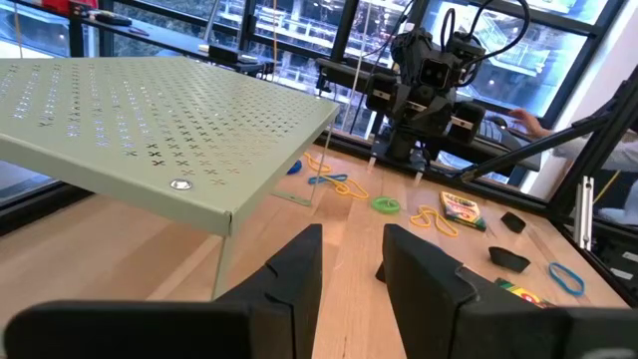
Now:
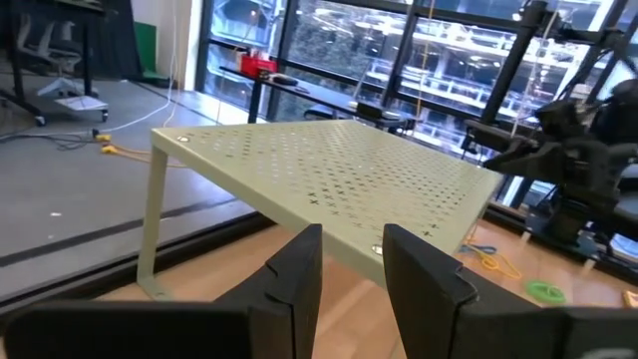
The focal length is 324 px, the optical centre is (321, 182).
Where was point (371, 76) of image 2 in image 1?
[225, 17]
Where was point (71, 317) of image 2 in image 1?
on the gripper
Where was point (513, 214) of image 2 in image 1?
[362, 143]
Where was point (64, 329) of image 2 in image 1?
on the gripper
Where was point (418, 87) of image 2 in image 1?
[275, 29]
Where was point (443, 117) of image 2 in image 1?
[304, 60]
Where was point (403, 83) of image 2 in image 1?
[259, 24]
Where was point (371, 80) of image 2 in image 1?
[225, 21]
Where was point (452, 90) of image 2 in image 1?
[309, 32]
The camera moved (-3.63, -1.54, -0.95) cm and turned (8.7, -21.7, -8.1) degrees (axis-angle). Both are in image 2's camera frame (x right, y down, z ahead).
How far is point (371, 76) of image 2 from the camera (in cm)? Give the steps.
In image 1: (225, 17)
Lens distortion: small
With the camera's turn undone = (225, 17) rotated by (-8.7, 21.7, 8.1) degrees = (371, 76)
Shift in x = 371 - 371 = 0 px, too small to triangulate
Estimated depth: about 354.7 cm
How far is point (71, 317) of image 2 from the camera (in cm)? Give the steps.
In image 1: it moves with the camera, so can't triangulate
Estimated depth: about 3.5 cm
